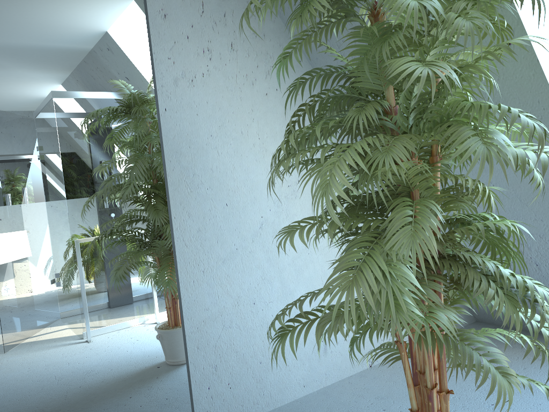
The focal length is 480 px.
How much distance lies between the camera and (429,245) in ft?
3.90

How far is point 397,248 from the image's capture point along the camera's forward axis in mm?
1200

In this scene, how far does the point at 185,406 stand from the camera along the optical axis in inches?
86.5

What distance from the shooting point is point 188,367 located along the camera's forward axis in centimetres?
220

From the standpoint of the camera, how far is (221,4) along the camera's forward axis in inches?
91.5

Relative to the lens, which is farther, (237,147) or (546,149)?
(237,147)

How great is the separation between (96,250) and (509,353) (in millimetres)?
2407

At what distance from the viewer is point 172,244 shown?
2175 mm

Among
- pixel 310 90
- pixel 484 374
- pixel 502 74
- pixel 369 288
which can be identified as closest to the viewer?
pixel 369 288

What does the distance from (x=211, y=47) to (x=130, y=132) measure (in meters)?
0.59

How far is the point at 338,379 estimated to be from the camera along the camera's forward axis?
8.88ft

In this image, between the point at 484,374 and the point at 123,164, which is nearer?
the point at 484,374

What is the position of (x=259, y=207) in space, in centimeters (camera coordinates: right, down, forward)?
(-8, 1, 243)

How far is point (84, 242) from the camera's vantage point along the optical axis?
196 centimetres

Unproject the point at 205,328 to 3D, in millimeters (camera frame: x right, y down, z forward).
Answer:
(-327, 578, 2242)

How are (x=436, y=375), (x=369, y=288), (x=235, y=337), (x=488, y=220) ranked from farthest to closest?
(x=235, y=337) → (x=436, y=375) → (x=488, y=220) → (x=369, y=288)

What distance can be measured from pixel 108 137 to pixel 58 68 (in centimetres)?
33

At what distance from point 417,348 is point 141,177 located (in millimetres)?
1327

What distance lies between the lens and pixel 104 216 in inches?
79.0

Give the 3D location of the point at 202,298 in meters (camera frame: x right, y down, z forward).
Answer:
(-0.34, 0.43, 2.24)

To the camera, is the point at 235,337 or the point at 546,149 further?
the point at 235,337

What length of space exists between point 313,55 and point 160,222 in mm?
1222

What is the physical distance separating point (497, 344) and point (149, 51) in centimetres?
265
